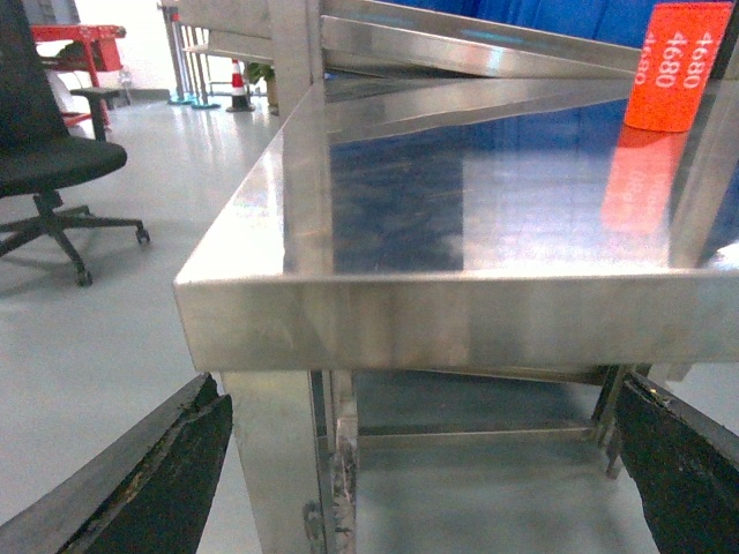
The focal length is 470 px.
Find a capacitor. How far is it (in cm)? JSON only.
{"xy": [681, 64], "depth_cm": 33.0}
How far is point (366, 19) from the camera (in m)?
0.65
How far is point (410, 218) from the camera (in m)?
0.22
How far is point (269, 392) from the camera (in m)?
0.19
